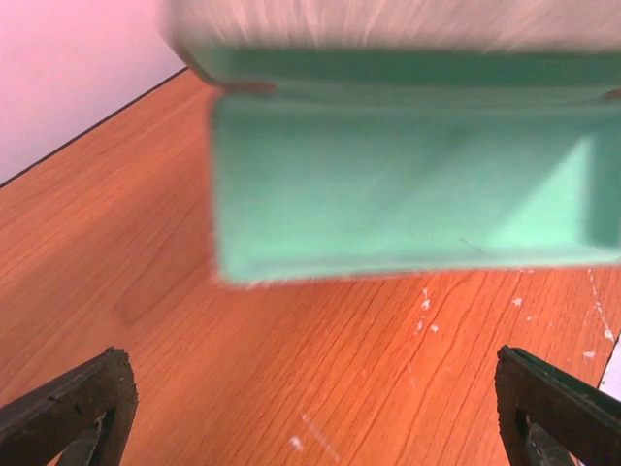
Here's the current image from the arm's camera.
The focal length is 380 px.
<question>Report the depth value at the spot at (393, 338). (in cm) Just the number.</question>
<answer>23.4</answer>
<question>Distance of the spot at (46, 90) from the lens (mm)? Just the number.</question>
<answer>371</answer>
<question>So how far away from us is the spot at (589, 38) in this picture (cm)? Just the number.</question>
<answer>10.3</answer>
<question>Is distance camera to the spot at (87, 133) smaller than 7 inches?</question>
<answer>Nope.</answer>
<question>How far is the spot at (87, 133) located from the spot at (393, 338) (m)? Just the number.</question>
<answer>0.357</answer>
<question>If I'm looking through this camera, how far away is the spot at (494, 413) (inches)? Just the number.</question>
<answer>8.1</answer>
